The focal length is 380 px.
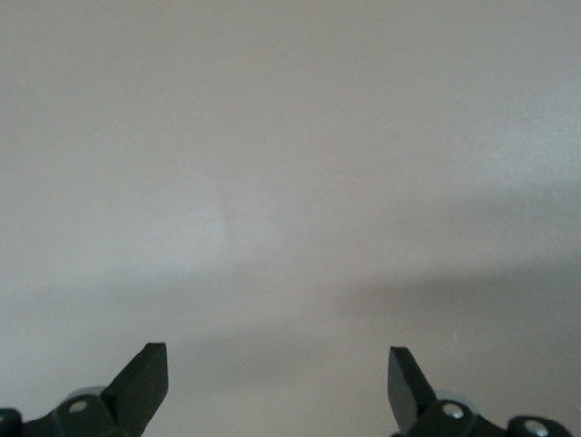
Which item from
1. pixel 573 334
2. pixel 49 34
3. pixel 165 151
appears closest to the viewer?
pixel 573 334

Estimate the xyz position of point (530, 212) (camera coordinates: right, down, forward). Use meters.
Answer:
(0.183, -0.005, 0.279)

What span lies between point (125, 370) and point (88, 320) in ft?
0.86

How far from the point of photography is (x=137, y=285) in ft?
1.12

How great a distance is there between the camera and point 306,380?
0.31 meters

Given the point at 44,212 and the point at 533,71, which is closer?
the point at 533,71

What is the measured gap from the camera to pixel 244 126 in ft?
1.06

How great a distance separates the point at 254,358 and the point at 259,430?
63 mm

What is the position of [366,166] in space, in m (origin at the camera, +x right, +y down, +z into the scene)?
(0.061, -0.042, 0.303)

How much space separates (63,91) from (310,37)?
0.24 m

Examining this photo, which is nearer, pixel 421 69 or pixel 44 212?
pixel 421 69

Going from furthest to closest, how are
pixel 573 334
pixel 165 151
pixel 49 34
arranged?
pixel 49 34
pixel 165 151
pixel 573 334

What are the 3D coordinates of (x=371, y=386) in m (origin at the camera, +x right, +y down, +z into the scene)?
(0.066, 0.137, 0.301)

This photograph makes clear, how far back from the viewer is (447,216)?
29.1cm

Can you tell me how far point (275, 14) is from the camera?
318 mm

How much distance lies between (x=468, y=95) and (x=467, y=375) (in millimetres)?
218

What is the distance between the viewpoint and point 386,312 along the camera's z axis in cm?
29.9

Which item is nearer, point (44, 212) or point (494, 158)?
point (494, 158)

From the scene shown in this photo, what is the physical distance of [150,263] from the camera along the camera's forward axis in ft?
1.11

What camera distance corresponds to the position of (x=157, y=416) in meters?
0.34

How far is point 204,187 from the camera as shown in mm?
330

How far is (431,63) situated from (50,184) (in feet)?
1.16

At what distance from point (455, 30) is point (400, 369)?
273 millimetres
